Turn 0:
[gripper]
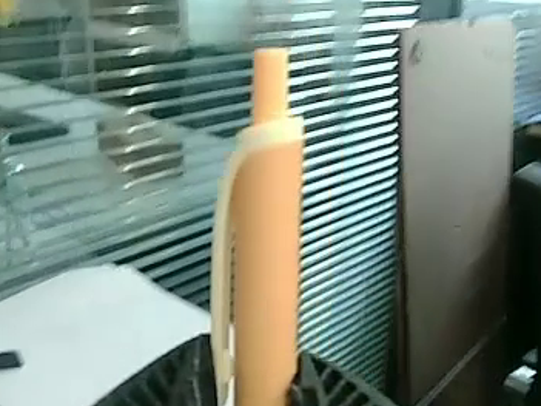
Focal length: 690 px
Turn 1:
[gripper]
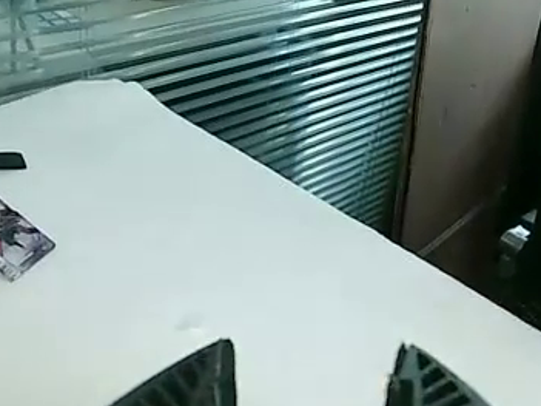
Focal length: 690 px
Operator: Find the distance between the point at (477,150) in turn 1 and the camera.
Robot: Roughly 5.7 ft.
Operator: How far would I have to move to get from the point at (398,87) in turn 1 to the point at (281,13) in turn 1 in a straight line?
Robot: Roughly 1.3 ft.
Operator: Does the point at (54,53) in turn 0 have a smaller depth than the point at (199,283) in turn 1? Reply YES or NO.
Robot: NO.
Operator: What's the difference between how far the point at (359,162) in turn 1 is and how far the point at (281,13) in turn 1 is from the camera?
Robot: Roughly 1.1 ft.
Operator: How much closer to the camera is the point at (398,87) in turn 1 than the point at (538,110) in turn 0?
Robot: 1.6 ft.
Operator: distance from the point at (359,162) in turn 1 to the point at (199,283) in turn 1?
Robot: Roughly 3.0 ft.
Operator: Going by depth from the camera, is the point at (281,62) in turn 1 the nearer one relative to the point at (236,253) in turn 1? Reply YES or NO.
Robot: NO.
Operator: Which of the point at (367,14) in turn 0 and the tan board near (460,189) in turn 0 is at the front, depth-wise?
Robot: The point at (367,14) in turn 0.
